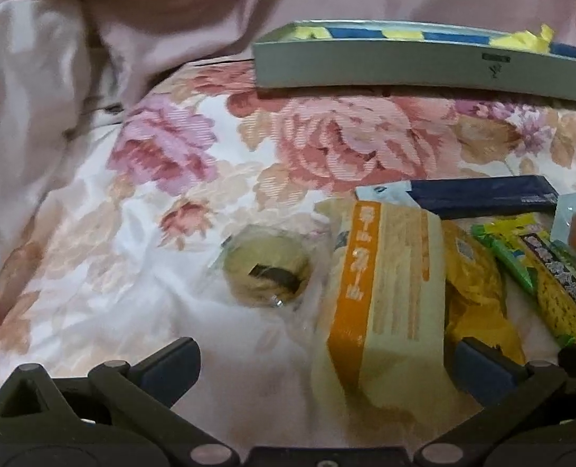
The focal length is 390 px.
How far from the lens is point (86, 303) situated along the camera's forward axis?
0.235 meters

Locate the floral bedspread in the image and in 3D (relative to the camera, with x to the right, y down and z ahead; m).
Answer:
(196, 147), at (-0.077, -0.071, 0.316)

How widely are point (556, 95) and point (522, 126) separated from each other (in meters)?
0.041

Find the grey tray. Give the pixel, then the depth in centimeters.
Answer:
(444, 68), 25.4 centimeters

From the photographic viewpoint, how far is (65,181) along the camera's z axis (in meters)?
0.317

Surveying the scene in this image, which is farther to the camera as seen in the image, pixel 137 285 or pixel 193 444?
pixel 137 285

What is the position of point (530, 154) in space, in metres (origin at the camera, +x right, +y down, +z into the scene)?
(0.203, -0.069, 0.284)

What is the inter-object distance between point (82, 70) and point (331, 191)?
0.286 m

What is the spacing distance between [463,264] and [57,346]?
0.229 m

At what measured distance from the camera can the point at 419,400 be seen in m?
0.144

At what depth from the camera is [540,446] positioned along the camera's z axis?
50 millimetres

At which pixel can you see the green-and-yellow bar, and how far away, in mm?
(555, 284), 193 mm

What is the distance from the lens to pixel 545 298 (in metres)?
0.186

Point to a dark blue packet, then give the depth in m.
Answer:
(481,197), 0.259 m

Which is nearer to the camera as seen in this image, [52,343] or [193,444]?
[193,444]

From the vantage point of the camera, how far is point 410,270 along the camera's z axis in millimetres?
168

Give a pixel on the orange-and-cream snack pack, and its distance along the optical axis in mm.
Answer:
[384, 292], 157 mm

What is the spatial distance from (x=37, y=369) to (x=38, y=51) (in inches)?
12.19

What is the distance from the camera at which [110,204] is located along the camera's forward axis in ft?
0.986

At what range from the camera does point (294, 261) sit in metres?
0.212

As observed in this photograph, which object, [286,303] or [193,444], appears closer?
[193,444]

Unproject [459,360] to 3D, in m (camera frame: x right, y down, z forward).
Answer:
(0.058, 0.044, 0.120)
